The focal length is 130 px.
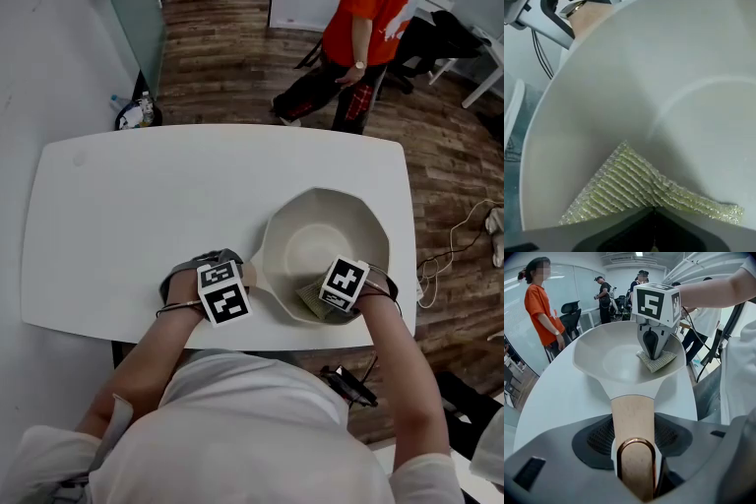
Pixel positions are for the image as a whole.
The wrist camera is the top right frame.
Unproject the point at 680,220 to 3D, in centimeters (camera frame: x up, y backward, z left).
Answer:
(-6.0, -6.6, -3.0)

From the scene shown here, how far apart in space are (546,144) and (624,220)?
90mm

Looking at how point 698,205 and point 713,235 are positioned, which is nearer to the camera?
point 713,235

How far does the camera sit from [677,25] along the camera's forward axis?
0.114 meters

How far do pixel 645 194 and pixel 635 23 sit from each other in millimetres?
167

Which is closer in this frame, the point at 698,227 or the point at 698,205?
the point at 698,227

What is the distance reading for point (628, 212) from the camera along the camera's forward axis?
0.090m

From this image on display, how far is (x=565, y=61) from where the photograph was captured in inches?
4.42

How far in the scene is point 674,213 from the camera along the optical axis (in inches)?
3.00

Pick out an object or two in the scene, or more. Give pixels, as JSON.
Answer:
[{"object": "yellow-green mesh scrubber", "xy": [629, 187]}]

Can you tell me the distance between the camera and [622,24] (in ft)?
0.386

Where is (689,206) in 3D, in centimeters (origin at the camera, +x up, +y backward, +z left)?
(-7.3, -9.7, -5.2)

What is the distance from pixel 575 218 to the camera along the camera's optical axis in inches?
4.30

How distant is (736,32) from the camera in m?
0.093

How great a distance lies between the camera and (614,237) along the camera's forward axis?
2.25 inches

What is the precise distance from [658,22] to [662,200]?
17.5 centimetres

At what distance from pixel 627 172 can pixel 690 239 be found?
8.1 cm

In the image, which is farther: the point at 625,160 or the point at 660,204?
the point at 625,160
